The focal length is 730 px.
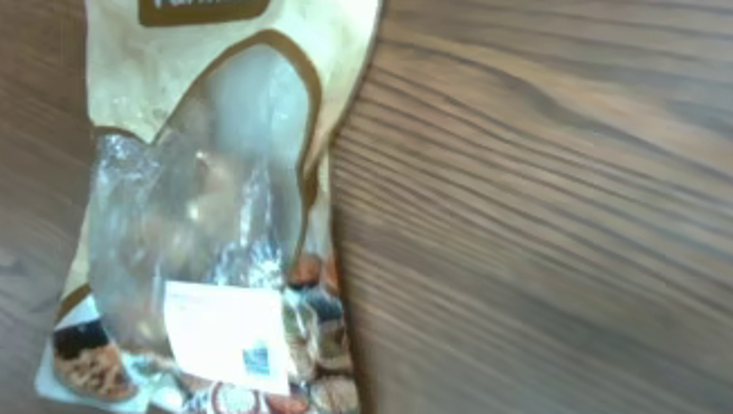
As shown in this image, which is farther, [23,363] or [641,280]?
[23,363]

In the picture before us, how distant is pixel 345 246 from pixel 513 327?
2.87 inches

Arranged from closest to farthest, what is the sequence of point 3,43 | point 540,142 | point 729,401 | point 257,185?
point 729,401, point 540,142, point 257,185, point 3,43

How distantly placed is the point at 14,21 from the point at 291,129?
203 millimetres

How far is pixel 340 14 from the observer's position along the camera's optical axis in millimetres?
268

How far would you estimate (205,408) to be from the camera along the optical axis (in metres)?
0.287

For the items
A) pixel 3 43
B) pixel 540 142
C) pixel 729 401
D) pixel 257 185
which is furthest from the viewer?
pixel 3 43

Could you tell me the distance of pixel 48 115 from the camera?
37.0 centimetres

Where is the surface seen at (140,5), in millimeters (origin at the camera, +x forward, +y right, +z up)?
(307, -94, 83)

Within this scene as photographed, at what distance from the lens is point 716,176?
0.715ft

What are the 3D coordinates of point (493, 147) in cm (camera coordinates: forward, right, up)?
(25.3, 4.4, 2.0)

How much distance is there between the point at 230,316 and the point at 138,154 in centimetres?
8.0

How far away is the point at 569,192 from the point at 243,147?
11.7 cm

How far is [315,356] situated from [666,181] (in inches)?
5.24

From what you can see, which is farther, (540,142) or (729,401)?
(540,142)

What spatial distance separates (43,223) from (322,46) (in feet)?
0.641

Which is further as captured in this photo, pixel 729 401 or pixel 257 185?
pixel 257 185

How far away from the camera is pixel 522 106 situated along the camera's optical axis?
247mm

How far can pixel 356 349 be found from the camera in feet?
0.924

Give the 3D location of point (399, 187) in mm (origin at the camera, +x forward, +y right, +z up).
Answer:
(271, 12, 7)

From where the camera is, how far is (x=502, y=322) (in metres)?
0.252

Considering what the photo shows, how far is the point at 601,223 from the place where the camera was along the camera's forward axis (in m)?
0.235

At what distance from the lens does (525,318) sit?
248 millimetres
